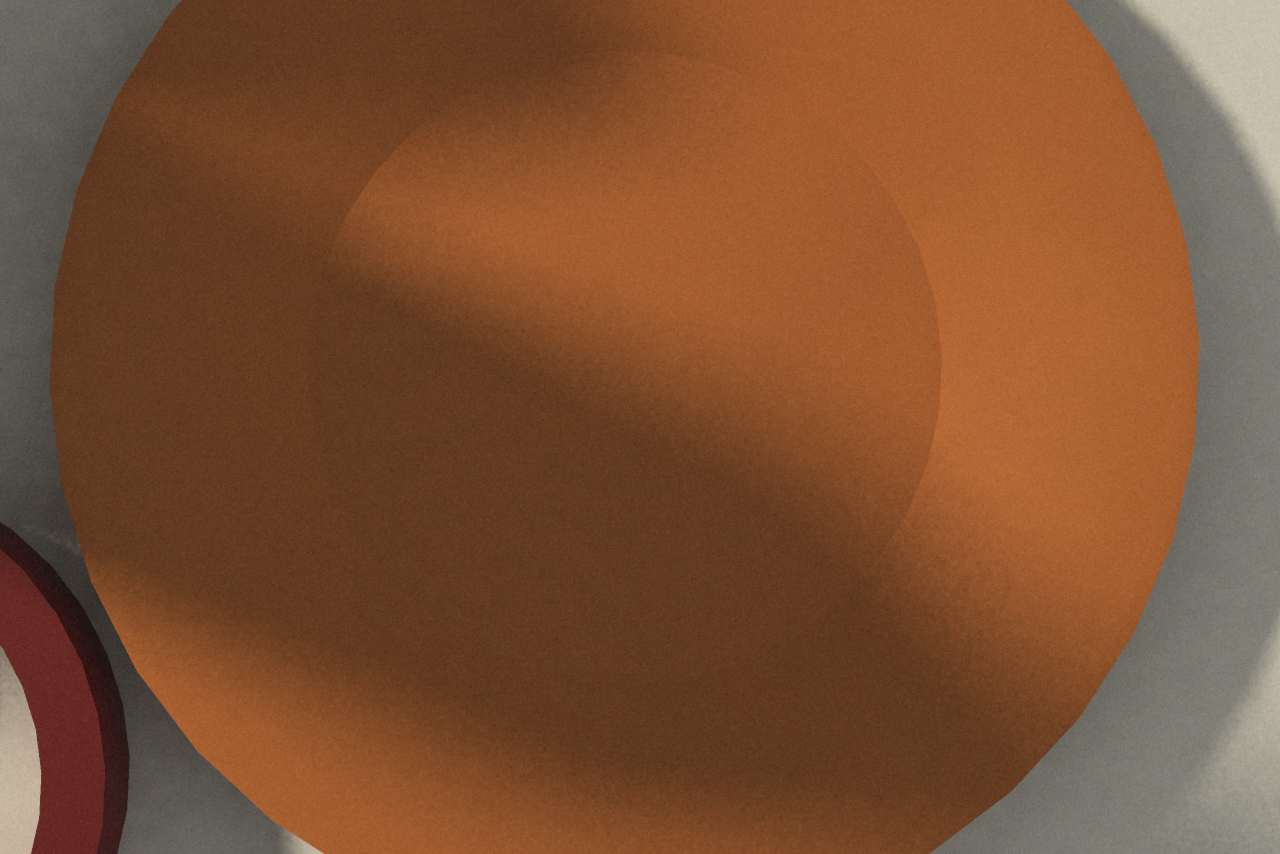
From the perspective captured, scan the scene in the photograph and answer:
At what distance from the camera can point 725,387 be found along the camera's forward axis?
52.0 centimetres

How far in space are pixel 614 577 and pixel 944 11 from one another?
102mm

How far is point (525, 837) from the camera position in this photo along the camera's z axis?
0.510 m

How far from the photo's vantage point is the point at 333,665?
513mm

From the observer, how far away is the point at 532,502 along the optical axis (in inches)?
20.48

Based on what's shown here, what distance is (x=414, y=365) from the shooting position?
0.521m

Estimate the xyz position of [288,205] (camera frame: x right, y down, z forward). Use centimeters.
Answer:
(-5.5, -3.4, 51.7)

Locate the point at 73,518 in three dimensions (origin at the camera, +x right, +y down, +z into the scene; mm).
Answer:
(-86, 14, 507)

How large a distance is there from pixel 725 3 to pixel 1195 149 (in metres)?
0.078

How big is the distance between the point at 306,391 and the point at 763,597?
0.078 meters

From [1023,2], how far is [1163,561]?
8.8 cm

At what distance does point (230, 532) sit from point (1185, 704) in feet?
0.499

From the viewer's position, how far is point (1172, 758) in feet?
1.718

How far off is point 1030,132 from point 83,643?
0.165 m

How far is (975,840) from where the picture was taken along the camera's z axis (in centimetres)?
52.3

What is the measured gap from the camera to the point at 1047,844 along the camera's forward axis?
523 millimetres

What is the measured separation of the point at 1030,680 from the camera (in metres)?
0.509

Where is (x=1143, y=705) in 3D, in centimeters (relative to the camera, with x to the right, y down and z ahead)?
(7.9, 4.4, 52.4)
